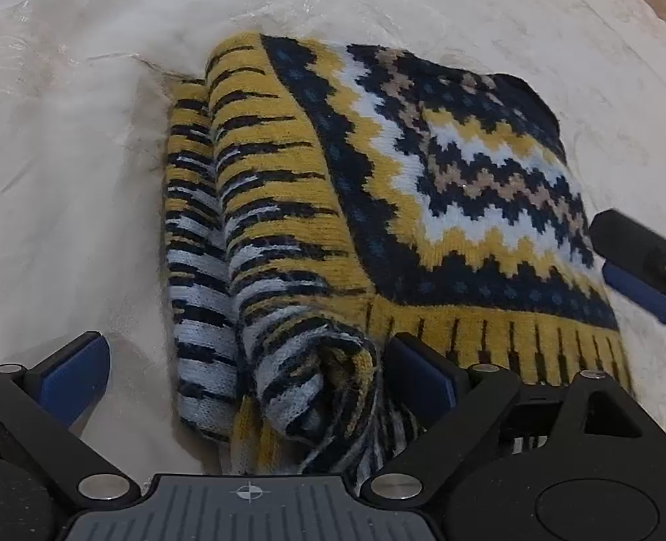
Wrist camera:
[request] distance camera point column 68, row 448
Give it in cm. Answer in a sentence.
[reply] From the viewpoint of this photo, point column 68, row 448 is 6.7cm away.
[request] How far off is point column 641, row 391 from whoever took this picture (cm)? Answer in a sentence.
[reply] Measured from the camera, point column 641, row 391 is 27.0cm away.
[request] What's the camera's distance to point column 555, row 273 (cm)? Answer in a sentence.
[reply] The photo places point column 555, row 273 at a depth of 18.2cm.
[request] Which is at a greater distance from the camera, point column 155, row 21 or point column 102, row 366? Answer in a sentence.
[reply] Between point column 155, row 21 and point column 102, row 366, the object deeper in the scene is point column 155, row 21.
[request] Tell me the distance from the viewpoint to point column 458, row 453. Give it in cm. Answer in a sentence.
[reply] In camera coordinates, point column 458, row 453 has a depth of 7.5cm.
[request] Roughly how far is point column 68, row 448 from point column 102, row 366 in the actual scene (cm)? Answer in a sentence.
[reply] Point column 102, row 366 lies at a distance from point column 68, row 448 of about 6.2cm.
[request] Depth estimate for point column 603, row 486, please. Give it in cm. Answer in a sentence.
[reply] The z-distance from the camera to point column 603, row 486 is 6.2cm.
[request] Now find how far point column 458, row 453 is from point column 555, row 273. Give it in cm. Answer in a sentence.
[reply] Point column 458, row 453 lies at a distance from point column 555, row 273 of about 12.9cm.
